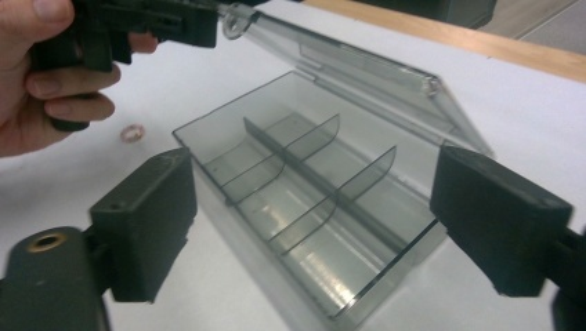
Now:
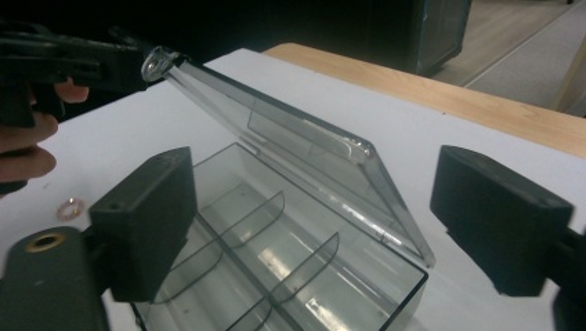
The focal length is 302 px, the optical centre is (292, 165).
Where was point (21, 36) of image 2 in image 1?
moved
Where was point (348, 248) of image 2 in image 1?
[404, 160]
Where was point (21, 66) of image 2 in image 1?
moved
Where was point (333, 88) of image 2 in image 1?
[375, 34]
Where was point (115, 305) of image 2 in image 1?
hidden
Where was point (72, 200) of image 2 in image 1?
[134, 125]
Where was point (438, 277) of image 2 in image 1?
hidden
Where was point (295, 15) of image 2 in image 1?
out of view
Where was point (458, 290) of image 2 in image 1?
hidden
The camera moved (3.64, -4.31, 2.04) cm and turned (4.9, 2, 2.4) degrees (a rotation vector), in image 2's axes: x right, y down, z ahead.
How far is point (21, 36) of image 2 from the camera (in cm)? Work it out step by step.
In image 1: it moved, so can't triangulate
Depth ≈ 17.5 cm
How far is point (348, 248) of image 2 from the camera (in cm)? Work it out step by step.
In image 1: (404, 160)
Lens distortion: small
With the camera's turn undone = (404, 160) rotated by (-4.9, -2, -2.4) degrees = (393, 181)
Parallax in y = 181 - 248 = -67 px
Pixels from centre = 181 - 165 = 16 px
Depth = (focal length × move down - pixels from centre × move ahead) / parallax = (302 × (-4.31) - 16 × 2.04) / (-67) = (-1301.62 - 32.64) / (-67) = -1334.26 / (-67) = 19.9 cm
